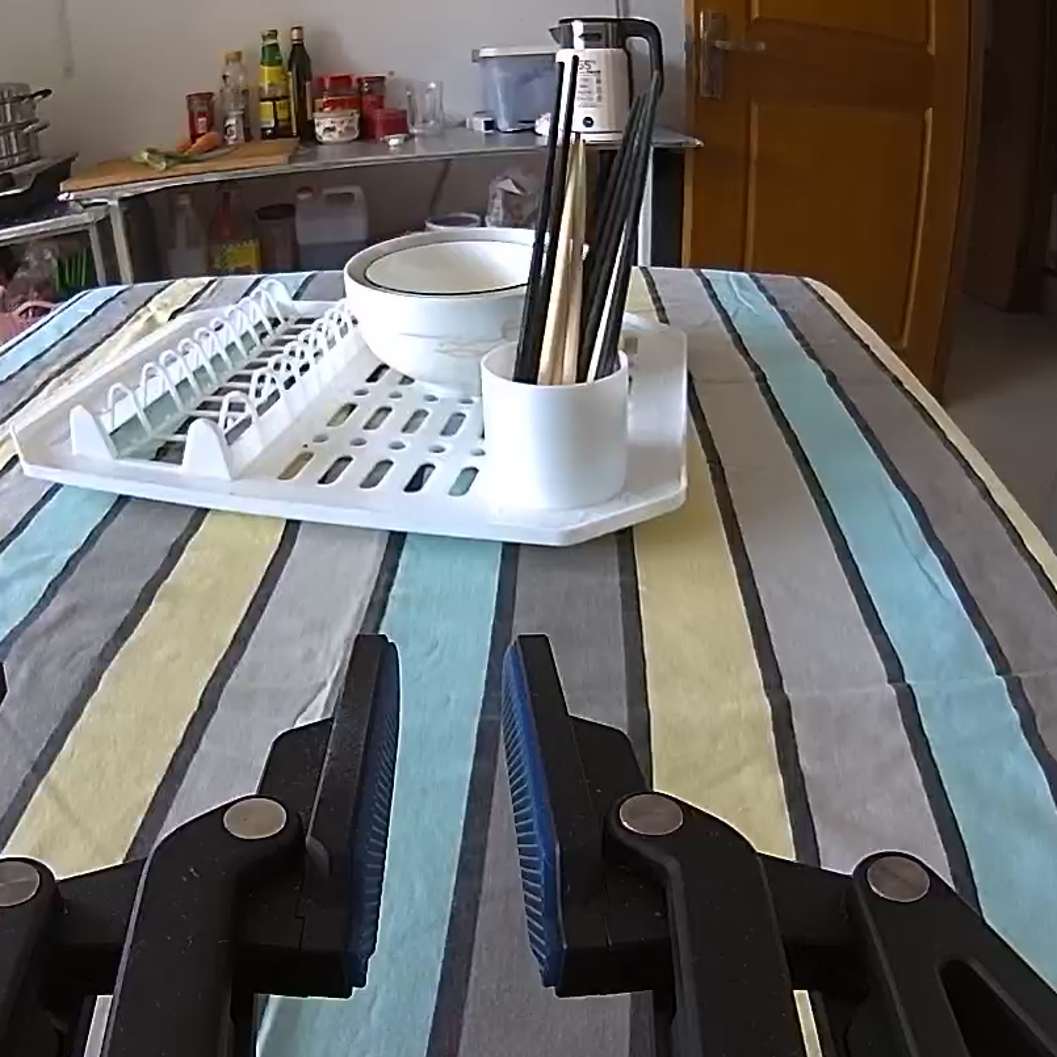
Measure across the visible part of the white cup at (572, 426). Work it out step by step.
True span ≈ 6.3 cm
Endpoints: (483, 426), (625, 426)
Span in pixels = 625 - 483 = 142 px
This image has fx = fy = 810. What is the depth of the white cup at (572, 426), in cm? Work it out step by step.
Depth = focal length * true span / span in pixels = 810 * 6.3 / 142 = 35.9 cm
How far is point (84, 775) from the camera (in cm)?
24.9
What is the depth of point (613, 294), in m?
0.381
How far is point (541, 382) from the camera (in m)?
0.368
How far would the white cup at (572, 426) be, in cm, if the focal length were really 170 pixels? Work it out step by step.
Depth = focal length * true span / span in pixels = 170 * 6.3 / 142 = 7.5 cm
